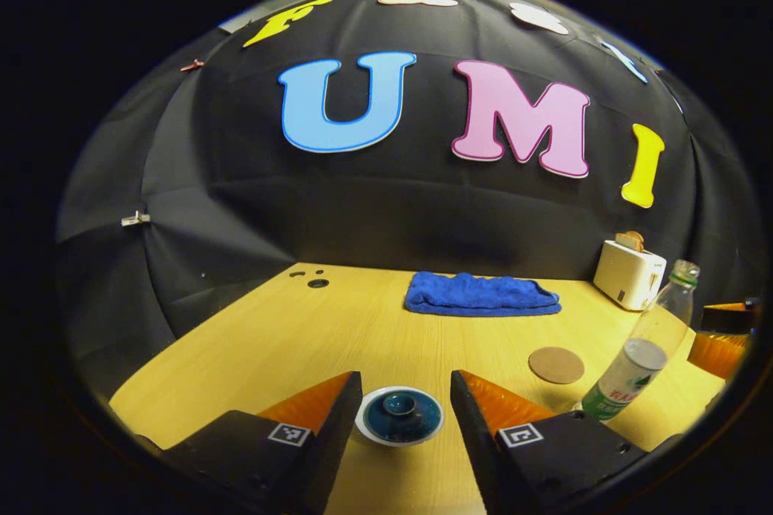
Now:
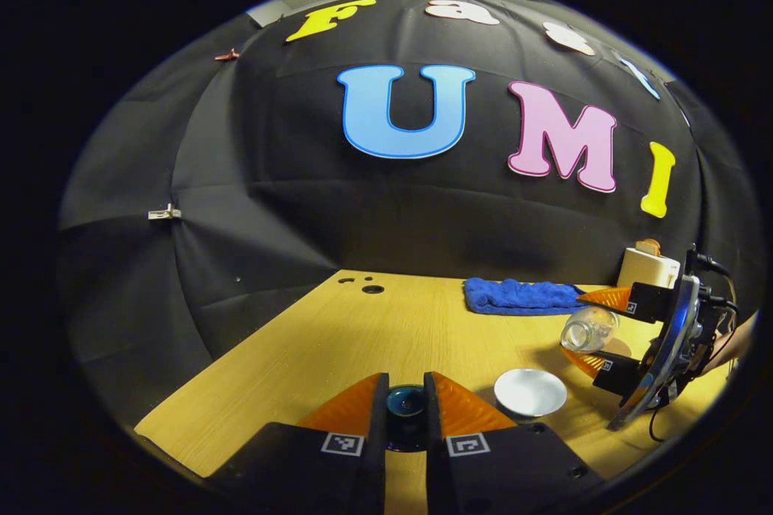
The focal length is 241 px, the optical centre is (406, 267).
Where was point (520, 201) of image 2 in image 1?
[470, 189]
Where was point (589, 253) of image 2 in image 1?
[559, 246]
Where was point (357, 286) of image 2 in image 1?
[304, 280]
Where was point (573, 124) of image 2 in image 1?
[534, 102]
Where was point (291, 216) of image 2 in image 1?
[246, 214]
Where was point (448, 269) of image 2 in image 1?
[401, 261]
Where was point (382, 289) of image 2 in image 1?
[327, 283]
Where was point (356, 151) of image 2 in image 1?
[292, 147]
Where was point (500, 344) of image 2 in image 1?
[423, 349]
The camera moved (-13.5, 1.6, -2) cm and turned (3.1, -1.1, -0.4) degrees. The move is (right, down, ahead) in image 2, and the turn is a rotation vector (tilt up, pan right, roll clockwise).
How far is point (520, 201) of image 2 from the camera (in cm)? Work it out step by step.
Match in image 1: (470, 189)
Lens distortion: too large to triangulate
Depth ≈ 54.8 cm
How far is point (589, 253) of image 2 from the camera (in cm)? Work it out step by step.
Match in image 1: (559, 246)
Lens distortion: too large to triangulate
Depth ≈ 58.4 cm
